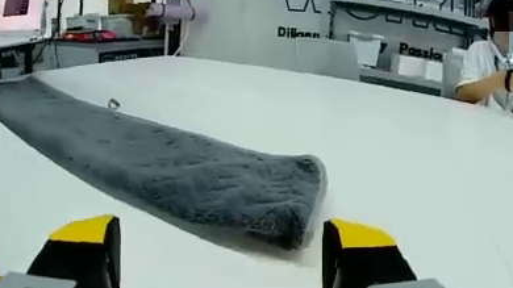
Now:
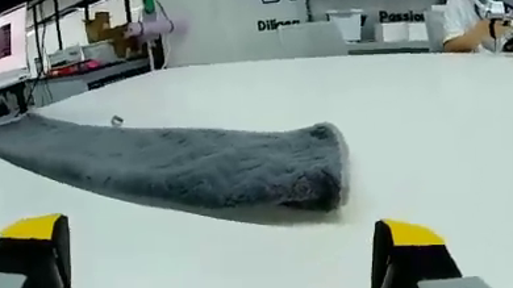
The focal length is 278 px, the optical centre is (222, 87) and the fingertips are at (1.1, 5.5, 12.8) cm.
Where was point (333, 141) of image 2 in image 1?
[315, 178]
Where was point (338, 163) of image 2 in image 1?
[311, 205]
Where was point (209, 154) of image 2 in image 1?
[193, 164]
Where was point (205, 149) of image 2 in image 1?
[191, 156]
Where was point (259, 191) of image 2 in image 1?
[228, 215]
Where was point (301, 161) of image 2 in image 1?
[279, 192]
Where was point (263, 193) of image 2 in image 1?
[231, 219]
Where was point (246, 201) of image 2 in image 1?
[215, 221]
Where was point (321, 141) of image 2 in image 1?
[304, 174]
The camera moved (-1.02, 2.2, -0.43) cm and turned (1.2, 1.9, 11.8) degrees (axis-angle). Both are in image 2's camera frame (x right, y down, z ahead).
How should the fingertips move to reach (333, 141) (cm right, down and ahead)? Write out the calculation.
Same point in image 1: (315, 178)
Lens distortion: too large to triangulate
Estimated depth ≈ 28.2 cm
Right of the camera ≈ 12.0 cm
Down from the camera ≈ 5.9 cm
From the fingertips = (right, down, depth) − fingertips = (12.0, 5.9, 28.2) − (1.1, 5.5, 12.8) = (10.9, 0.4, 15.4) cm
Between the fingers? no
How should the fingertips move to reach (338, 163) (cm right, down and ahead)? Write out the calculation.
Same point in image 1: (311, 205)
Lens distortion: too large to triangulate
Estimated depth ≈ 20.8 cm
Right of the camera ≈ 9.5 cm
Down from the camera ≈ 6.3 cm
From the fingertips = (right, down, depth) − fingertips = (9.5, 6.3, 20.8) − (1.1, 5.5, 12.8) = (8.4, 0.8, 8.0) cm
Between the fingers? no
